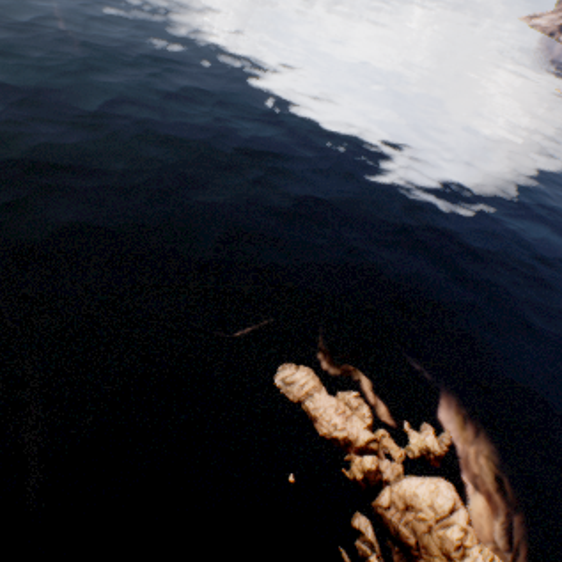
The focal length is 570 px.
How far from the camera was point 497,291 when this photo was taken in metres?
46.4

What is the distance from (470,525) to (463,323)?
1737cm

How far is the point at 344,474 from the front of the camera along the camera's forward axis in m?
28.6

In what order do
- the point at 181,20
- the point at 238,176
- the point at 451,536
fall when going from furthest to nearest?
the point at 181,20 → the point at 238,176 → the point at 451,536

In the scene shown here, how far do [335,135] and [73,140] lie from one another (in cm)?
2878

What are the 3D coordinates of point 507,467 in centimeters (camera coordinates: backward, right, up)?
(-3284, 1182, -958)

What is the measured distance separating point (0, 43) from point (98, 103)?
13298 mm

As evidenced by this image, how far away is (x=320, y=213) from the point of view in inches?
1824

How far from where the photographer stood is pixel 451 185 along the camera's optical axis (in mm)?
59760

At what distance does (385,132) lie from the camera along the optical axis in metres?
65.5

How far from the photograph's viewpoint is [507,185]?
214 ft

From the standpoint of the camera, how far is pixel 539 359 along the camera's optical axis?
41.5 meters

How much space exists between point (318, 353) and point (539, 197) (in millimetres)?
43088

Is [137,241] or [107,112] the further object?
[107,112]

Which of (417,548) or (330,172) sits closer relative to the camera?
(417,548)

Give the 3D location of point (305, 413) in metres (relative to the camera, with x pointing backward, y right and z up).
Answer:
(-30.45, 1.14, -6.63)

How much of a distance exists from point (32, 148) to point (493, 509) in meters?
36.3

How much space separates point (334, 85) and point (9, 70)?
1613 inches

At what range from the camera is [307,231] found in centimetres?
4368

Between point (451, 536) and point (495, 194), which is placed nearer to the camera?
point (451, 536)

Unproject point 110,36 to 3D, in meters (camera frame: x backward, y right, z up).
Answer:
(-60.87, -19.60, 28.22)

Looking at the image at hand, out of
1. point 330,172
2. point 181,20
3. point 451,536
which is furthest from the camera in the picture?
point 181,20

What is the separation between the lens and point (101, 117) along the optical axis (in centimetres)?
4613
